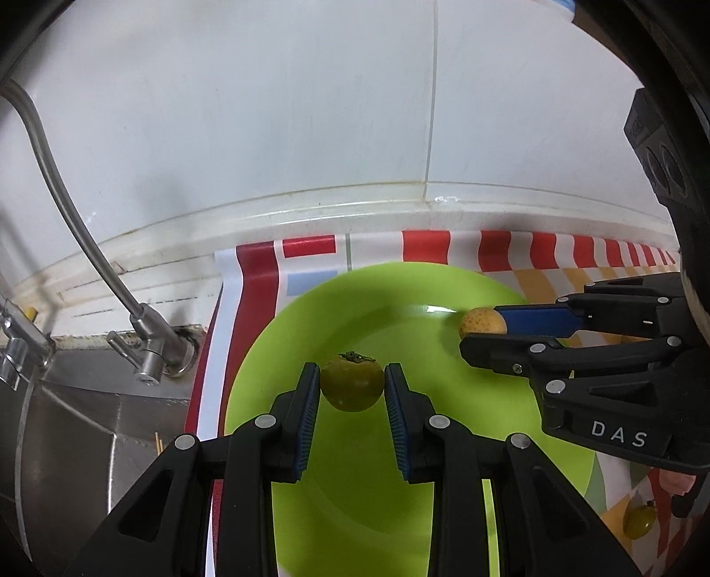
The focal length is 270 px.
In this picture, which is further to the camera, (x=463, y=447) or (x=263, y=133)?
(x=263, y=133)

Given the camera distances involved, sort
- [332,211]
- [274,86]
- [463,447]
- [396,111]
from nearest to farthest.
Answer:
[463,447]
[274,86]
[396,111]
[332,211]

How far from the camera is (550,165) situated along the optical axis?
181mm

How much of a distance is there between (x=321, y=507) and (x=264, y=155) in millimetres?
220

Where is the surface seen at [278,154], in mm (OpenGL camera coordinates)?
(-52, 105, -170)

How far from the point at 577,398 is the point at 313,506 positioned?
0.396 ft

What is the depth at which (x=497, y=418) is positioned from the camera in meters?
0.132

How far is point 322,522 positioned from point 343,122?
0.769 feet

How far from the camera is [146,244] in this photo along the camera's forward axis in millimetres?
196

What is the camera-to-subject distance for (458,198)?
209mm

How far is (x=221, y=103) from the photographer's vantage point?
13.1 cm

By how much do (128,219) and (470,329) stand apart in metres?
0.287

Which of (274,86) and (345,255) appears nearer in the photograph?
(274,86)

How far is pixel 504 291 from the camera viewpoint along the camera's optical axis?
174 mm

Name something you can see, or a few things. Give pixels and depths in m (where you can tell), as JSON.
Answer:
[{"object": "small green fruit", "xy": [639, 524]}, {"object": "bright green plate", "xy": [426, 497], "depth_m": 0.108}, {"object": "steel sink", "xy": [67, 426]}, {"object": "dark stem", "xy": [357, 357]}, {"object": "tan fruit", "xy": [482, 323], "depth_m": 0.135}, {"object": "white tiled wall", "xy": [311, 111], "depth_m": 0.148}]

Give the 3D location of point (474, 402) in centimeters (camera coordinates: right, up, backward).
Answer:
(7.1, -5.9, -14.0)

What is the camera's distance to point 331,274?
217mm

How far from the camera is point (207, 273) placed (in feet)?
0.716
